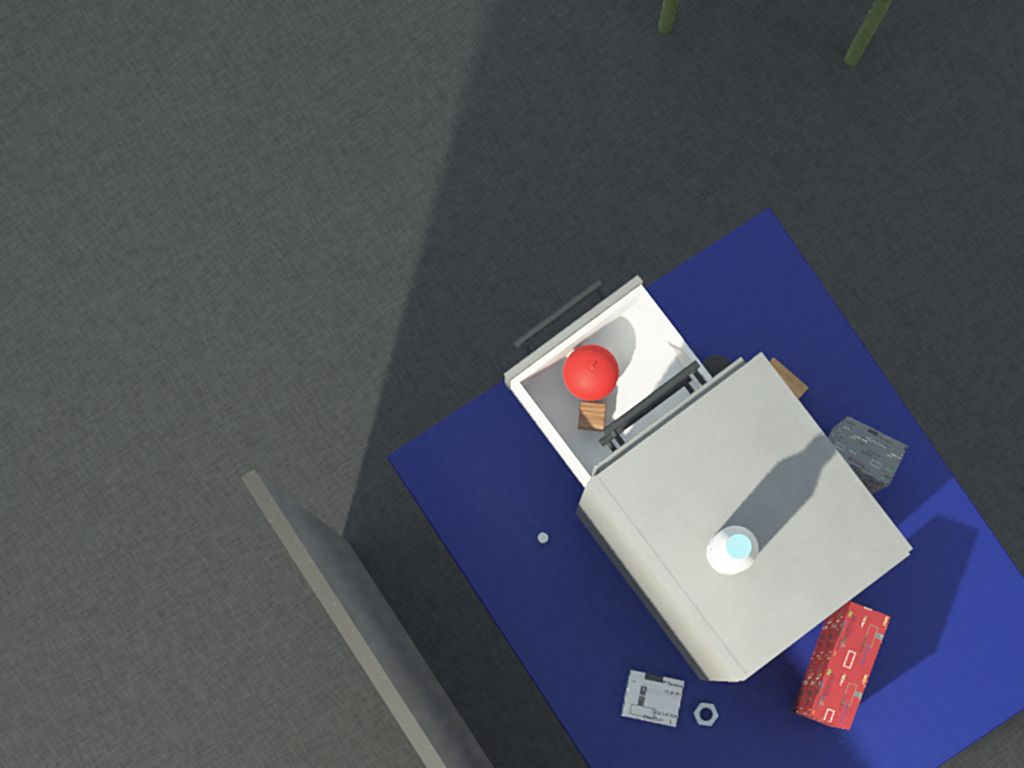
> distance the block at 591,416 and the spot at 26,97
I'd say 1.74 m.
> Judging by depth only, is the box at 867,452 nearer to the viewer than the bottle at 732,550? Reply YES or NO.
NO
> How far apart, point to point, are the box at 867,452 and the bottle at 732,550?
Roughly 0.59 m.
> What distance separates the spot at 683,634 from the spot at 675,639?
About 0.19 m.
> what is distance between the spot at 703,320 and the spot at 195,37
1.50 m
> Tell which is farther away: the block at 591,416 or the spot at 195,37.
The spot at 195,37, I'd say.
